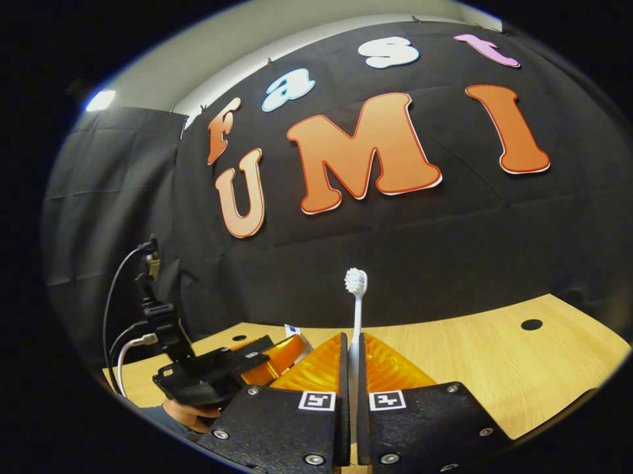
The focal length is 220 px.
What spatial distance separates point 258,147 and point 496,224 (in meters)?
0.748

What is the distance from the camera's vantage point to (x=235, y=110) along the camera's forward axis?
0.728 m

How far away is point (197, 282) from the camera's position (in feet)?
2.730

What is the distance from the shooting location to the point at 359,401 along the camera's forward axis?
0.202ft

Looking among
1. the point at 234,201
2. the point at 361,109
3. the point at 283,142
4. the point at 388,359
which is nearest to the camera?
the point at 388,359

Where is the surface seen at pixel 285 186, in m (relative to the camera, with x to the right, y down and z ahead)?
(-0.096, -0.169, 0.608)

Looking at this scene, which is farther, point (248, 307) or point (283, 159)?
point (248, 307)

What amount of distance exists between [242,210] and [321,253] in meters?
0.352

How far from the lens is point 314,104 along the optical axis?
0.527 m

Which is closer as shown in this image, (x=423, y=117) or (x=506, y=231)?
(x=506, y=231)

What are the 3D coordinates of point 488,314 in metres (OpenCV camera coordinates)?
(0.428, 0.227, 0.369)

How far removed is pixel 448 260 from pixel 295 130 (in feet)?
1.922

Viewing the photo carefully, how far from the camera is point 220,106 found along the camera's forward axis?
801 millimetres

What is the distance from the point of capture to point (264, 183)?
0.649 metres

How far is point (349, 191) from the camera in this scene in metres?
0.502

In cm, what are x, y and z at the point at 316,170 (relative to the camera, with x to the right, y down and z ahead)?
(-0.4, -20.1, 54.1)

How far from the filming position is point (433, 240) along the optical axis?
0.426 metres

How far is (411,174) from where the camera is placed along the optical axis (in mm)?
418

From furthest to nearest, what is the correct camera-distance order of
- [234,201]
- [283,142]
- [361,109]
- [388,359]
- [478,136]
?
[234,201], [283,142], [361,109], [478,136], [388,359]

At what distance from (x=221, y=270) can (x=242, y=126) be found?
26.46 inches

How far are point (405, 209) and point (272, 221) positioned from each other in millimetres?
399

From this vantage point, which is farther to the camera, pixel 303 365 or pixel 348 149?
pixel 348 149

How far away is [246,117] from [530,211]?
39.10 inches
